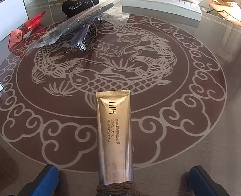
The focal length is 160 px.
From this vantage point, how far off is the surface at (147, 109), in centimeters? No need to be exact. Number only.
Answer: 14
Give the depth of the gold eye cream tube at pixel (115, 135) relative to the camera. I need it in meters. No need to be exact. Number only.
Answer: 0.10
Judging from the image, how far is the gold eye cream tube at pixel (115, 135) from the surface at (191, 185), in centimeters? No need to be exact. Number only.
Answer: 7
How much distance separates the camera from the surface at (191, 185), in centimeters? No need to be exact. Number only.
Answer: 9
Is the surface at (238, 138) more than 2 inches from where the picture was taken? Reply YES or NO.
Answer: YES
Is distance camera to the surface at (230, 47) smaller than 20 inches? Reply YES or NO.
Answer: YES
